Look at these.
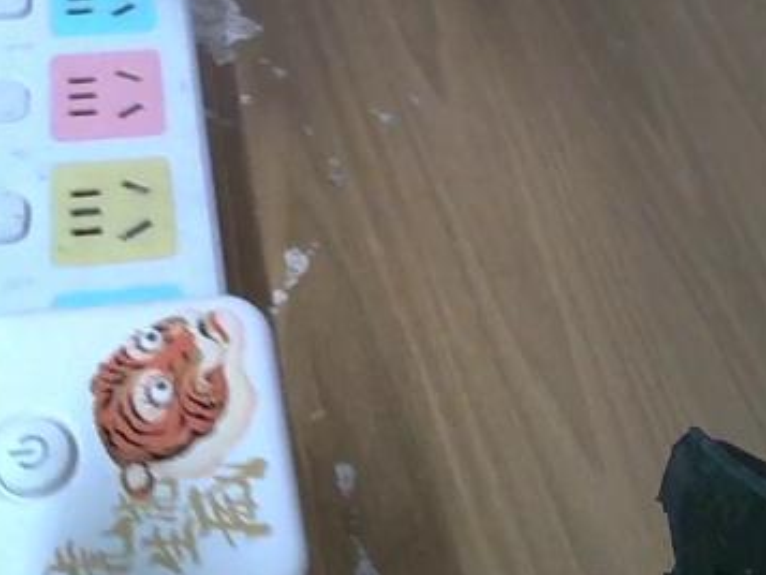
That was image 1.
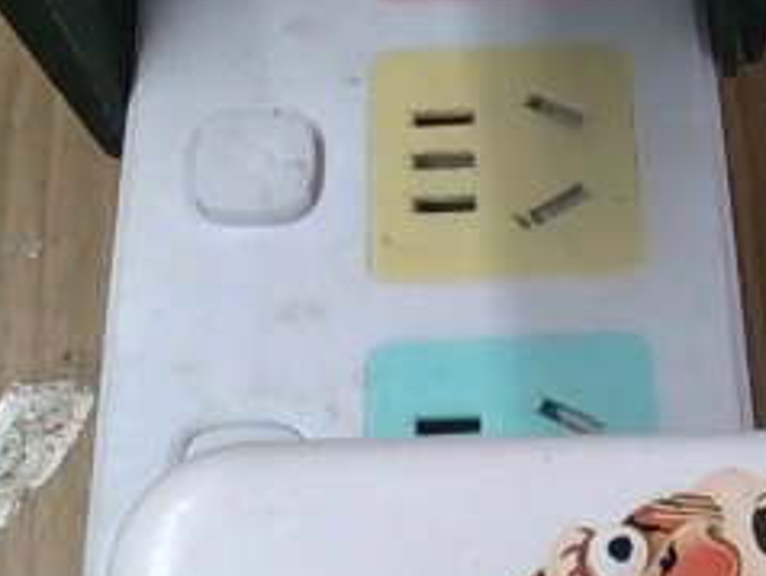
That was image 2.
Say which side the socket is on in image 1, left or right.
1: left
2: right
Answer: 1
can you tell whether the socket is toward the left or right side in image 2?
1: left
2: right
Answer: 2
